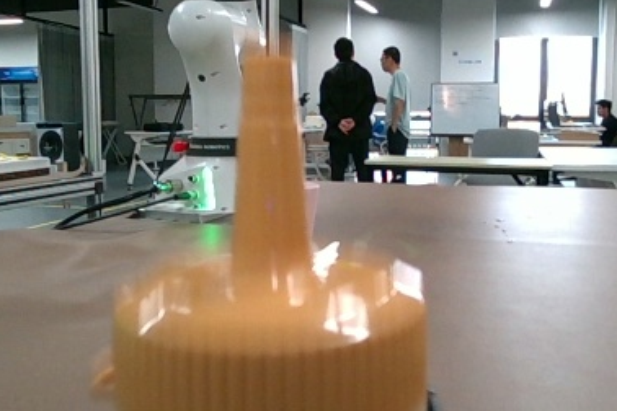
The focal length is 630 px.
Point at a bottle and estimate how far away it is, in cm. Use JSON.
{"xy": [273, 366], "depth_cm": 8.6}
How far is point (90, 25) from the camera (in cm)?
197.0
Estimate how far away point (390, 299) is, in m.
0.101
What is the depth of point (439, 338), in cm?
54.3
